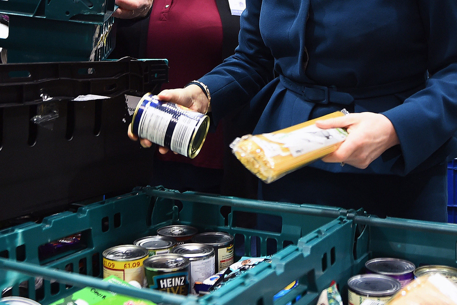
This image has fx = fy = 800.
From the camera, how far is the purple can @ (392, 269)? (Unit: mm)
It's 1240 millimeters away.
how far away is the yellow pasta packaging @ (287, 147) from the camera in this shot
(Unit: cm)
Roughly 112.5 centimeters.
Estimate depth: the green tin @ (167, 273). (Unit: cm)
120.1 centimeters, roughly.
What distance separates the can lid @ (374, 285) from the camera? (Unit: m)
Its depth is about 1.178 meters.
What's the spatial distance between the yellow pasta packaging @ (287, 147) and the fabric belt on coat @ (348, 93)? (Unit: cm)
Straight line: 29.4 centimeters.
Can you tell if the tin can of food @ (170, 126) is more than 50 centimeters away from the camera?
yes
